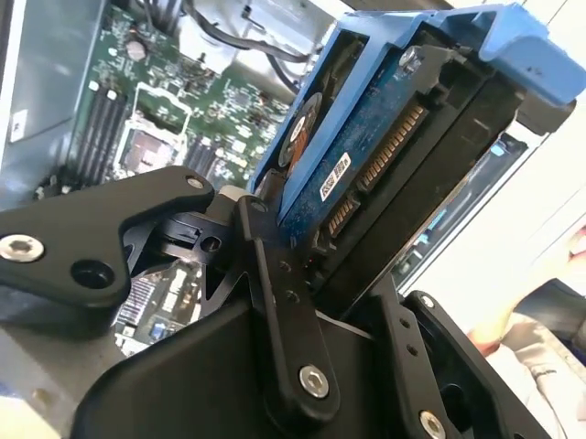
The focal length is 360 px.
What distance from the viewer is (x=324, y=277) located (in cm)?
9.8

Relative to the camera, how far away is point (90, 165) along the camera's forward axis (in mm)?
465

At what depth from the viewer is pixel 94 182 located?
0.48 m

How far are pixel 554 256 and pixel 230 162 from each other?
0.56 meters

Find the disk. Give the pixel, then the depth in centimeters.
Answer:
(385, 147), 8.8 centimeters

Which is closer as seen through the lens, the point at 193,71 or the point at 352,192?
the point at 352,192

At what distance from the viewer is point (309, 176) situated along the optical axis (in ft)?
0.38

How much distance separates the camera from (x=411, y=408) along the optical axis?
0.07 meters

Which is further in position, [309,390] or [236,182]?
[236,182]

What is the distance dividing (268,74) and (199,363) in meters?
0.41

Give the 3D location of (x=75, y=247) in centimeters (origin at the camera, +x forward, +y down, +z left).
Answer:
(6.5, 0.4, 4.0)

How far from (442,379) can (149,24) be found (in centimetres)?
44.0

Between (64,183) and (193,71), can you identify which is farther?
(64,183)

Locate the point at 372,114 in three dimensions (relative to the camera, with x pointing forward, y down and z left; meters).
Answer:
(0.096, -0.029, -0.021)

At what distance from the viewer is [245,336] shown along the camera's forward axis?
7.3 centimetres

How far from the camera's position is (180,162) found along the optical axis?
1.524 feet

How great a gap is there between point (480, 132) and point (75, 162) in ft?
1.67

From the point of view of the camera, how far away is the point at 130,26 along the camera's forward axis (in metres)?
0.39
